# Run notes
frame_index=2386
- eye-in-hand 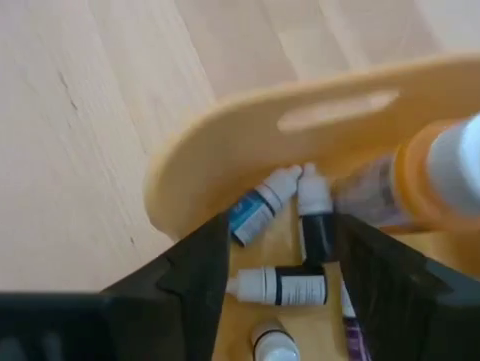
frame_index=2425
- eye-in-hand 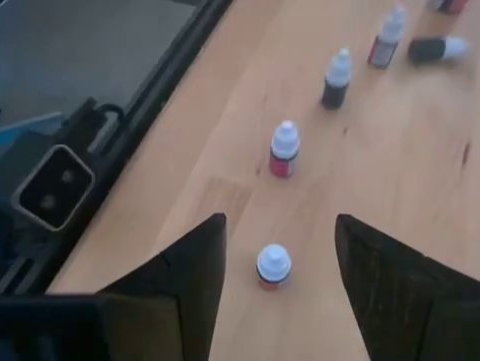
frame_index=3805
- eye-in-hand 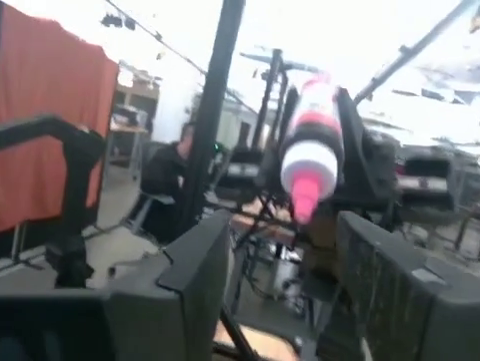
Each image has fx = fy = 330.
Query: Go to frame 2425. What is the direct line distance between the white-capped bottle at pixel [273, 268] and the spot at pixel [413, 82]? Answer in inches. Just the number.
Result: 8.2
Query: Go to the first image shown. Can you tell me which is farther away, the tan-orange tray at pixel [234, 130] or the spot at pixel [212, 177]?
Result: spot at pixel [212, 177]
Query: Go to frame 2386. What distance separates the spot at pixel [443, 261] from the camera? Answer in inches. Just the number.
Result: 6.5
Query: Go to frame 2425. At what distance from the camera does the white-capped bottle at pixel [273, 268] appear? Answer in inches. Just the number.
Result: 6.5
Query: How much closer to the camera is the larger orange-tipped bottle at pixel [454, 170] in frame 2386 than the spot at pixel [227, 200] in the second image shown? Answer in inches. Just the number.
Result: 5.6
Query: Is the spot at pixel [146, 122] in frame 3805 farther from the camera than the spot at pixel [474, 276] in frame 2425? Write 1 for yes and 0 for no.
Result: 1
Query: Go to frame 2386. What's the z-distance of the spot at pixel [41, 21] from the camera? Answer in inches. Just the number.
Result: 7.4
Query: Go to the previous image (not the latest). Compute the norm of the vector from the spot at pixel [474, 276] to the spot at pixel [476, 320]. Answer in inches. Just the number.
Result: 7.1
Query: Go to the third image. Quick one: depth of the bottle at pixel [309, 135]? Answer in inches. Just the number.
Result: 7.5
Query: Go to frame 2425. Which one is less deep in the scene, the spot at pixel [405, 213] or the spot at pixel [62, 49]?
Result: spot at pixel [405, 213]
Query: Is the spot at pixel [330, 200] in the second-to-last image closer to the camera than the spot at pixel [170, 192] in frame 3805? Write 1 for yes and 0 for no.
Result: 1
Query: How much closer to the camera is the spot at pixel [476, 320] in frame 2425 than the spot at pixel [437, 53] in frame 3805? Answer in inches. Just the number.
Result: 150.1
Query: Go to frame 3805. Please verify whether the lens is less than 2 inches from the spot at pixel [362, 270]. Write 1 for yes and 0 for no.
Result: 0
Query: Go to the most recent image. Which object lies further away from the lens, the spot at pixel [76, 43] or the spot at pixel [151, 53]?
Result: spot at pixel [151, 53]
